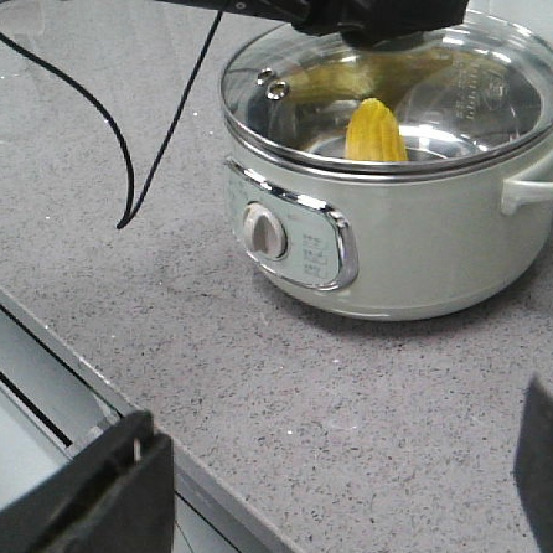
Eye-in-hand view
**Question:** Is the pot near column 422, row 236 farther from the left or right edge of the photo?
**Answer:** Left

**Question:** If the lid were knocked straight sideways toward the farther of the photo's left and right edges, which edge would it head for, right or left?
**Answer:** Left

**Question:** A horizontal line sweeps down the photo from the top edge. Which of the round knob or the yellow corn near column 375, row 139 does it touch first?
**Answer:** The yellow corn

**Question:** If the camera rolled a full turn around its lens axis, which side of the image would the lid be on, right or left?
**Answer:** Right

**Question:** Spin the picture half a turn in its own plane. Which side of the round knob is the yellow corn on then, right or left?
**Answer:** Left

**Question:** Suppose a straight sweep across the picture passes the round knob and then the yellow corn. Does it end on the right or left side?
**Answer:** Right

